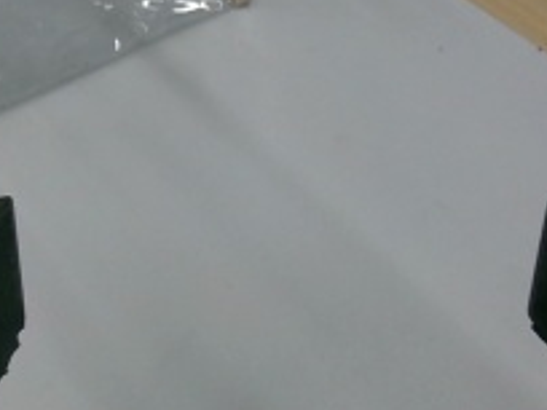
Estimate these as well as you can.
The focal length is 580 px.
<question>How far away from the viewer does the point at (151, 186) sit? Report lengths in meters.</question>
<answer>Approx. 0.257 m.</answer>
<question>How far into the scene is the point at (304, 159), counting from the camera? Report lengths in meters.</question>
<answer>Approx. 0.276 m.</answer>
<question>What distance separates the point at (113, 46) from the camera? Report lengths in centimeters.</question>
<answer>Approx. 30.1 cm.</answer>
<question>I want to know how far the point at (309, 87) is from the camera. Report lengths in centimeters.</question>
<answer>Approx. 30.2 cm.</answer>
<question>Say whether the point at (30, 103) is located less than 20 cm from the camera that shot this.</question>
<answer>No.</answer>
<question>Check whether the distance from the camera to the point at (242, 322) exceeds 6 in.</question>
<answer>Yes.</answer>
